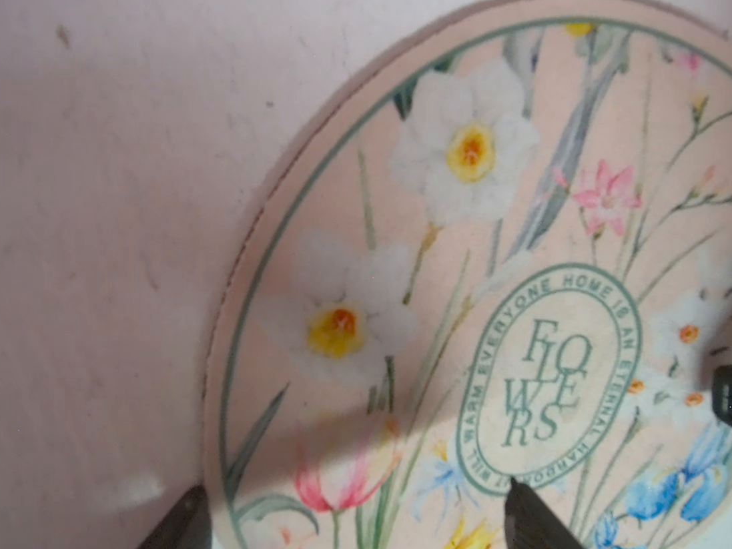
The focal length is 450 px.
Which is closer to the camera if you compare the spot at pixel [654, 341] and the spot at pixel [450, 308]?
spot at pixel [450, 308]
At what distance from the camera does the spot at pixel [640, 186] appear? In cm, please.
11.6
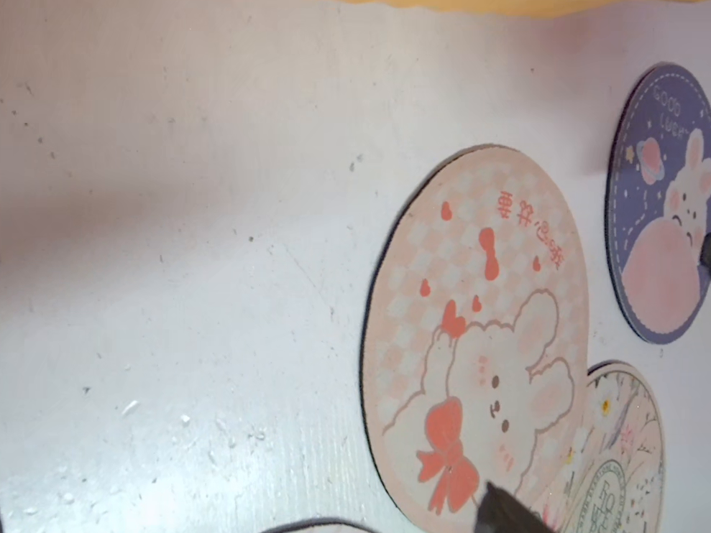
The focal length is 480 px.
Which is closer to the camera if you compare the spot at pixel [405, 331] and the spot at pixel [196, 239]?
spot at pixel [196, 239]
At what distance from the camera does the spot at pixel [486, 419] appear? In cm, please.
26.7
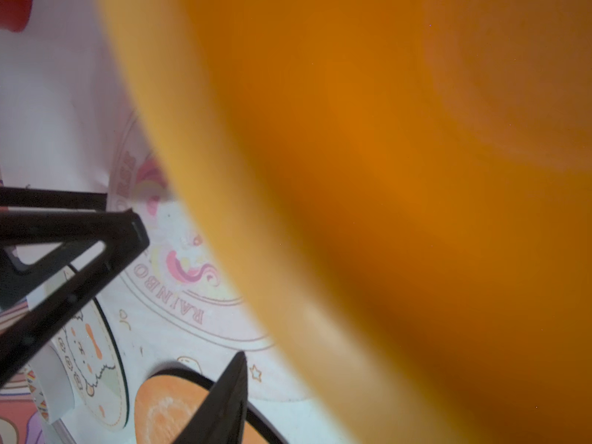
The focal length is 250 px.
Which is closer to the camera if you compare the spot at pixel [57, 164] and the spot at pixel [124, 196]?
spot at pixel [124, 196]
At what distance from the camera does the spot at pixel [39, 263] appear? In cm, please.
16.8
